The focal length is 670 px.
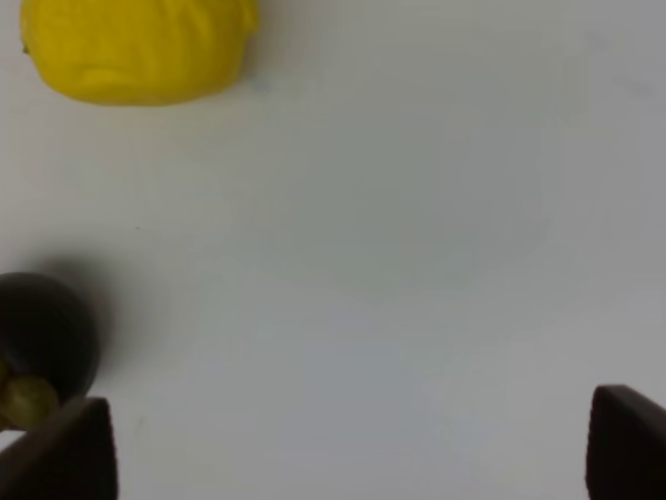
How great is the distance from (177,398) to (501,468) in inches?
5.94

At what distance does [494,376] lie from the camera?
0.988 ft

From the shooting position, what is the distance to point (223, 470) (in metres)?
0.310

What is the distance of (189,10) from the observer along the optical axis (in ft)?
0.812

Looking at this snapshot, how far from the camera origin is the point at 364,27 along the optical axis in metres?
0.290

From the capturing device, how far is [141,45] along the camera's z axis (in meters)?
0.245

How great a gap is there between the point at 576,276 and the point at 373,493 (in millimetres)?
134

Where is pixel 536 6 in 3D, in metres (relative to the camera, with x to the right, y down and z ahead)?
(0.086, -0.103, 0.288)

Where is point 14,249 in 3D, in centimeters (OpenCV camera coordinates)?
(-14.2, 0.0, 30.1)

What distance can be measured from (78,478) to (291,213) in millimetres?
200

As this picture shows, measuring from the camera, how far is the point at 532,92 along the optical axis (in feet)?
0.952

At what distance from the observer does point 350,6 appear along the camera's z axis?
290mm

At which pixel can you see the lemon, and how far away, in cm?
(138, 42), 24.4 cm

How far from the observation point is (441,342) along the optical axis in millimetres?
300

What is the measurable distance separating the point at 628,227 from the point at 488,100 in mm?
82
